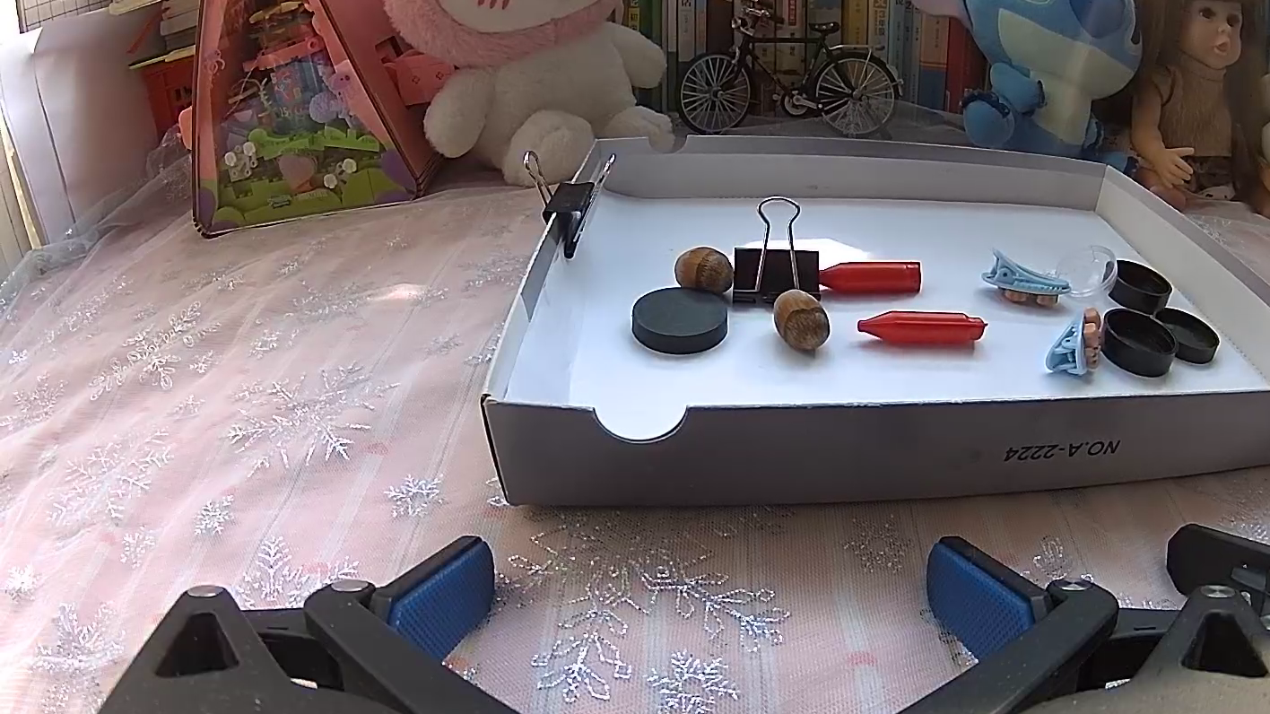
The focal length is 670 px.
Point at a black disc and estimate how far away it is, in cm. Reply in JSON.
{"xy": [670, 318], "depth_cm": 22.8}
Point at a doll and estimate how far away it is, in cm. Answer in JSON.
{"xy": [1198, 120], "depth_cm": 40.4}
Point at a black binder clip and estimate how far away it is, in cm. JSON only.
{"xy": [565, 201], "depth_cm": 25.1}
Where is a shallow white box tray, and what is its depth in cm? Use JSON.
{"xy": [1228, 412], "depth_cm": 15.6}
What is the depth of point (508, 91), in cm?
36.6
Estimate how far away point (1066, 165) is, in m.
0.338
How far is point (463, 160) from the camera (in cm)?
42.5
